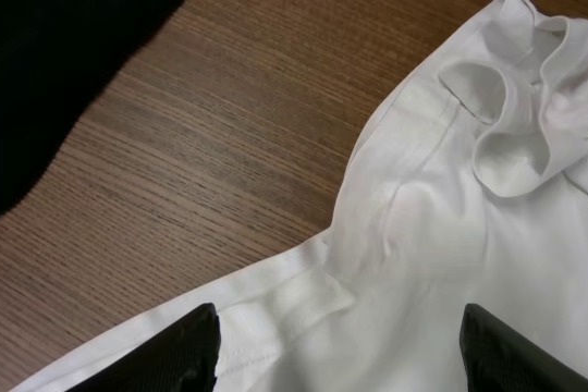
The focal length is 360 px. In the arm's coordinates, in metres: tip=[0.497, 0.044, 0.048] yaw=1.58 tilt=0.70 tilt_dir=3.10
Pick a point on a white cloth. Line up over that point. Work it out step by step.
White cloth: pixel (513, 203)
Going straight down, the gripper lands at: (335, 307)
Offset right in the image ≈ 0.077 m
Offset up in the image ≈ 0.045 m
Image right, in the arm's axes = (cos(yaw), sin(yaw)) = (cos(1.58), sin(1.58)) = (-0.009, 1.000)
Image up, in the arm's axes = (-sin(yaw), cos(yaw)) = (-1.000, -0.009)
Move = offset right · image right + offset up · image up = 0.077 · (-0.009, 1.000) + 0.045 · (-1.000, -0.009) = (-0.046, 0.077) m
New position = tip + move = (0.497, 0.044) + (-0.046, 0.077) = (0.451, 0.121) m
Distance to move = √((-0.046)² + 0.077²) = 0.090 m
Lined up before moving (within 0.02 m)? 0.090 ≥ 0.02, so no
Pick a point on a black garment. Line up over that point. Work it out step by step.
Black garment: pixel (65, 39)
Going straight down, the gripper lands at: (335, 307)
Offset right in the image ≈ -0.128 m
Offset up in the image ≈ 0.118 m
Image right, in the arm's axes = (cos(yaw), sin(yaw)) = (cos(1.58), sin(1.58)) = (-0.009, 1.000)
Image up, in the arm's axes = (-sin(yaw), cos(yaw)) = (-1.000, -0.009)
Move = offset right · image right + offset up · image up = -0.128 · (-0.009, 1.000) + 0.118 · (-1.000, -0.009) = (-0.117, -0.129) m
New position = tip + move = (0.497, 0.044) + (-0.117, -0.129) = (0.380, -0.085) m
Distance to move = √((-0.117)² + (-0.129)²) = 0.174 m
Lined up before moving (within 0.02 m)? 0.174 ≥ 0.02, so no
